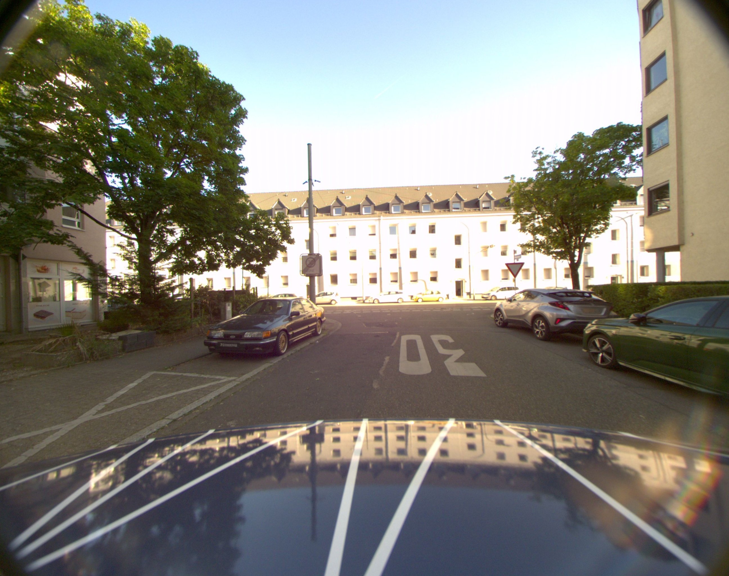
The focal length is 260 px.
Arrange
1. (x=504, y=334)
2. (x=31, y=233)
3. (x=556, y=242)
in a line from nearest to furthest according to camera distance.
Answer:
(x=31, y=233) < (x=504, y=334) < (x=556, y=242)

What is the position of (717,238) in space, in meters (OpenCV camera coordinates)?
(12.53, -1.85, 9.14)

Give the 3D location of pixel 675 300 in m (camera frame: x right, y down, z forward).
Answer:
(9.23, 0.28, 7.62)

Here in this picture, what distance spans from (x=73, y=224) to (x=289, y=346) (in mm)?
14197

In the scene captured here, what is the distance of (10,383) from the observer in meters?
4.78

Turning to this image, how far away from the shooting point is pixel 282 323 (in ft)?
21.7

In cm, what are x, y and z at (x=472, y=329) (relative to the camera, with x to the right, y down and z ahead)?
(430, 154, 1029)

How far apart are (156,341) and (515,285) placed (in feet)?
116

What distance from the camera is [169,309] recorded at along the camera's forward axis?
7351 mm

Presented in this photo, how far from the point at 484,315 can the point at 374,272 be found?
19152mm

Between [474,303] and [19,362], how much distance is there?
26269 mm

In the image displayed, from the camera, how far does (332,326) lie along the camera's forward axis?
1228 cm

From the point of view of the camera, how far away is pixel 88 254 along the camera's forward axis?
1285cm

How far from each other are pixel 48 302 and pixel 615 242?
51.3 meters

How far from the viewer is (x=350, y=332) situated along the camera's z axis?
10391mm

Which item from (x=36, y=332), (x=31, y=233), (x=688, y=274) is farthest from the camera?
(x=36, y=332)

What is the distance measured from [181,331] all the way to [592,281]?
41544mm

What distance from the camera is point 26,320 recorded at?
34.7 feet

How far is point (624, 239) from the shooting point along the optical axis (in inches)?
1249

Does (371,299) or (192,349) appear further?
(371,299)

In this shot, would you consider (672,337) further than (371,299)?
No

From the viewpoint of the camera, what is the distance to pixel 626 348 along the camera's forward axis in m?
4.27

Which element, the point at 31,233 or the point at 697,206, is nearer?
the point at 31,233
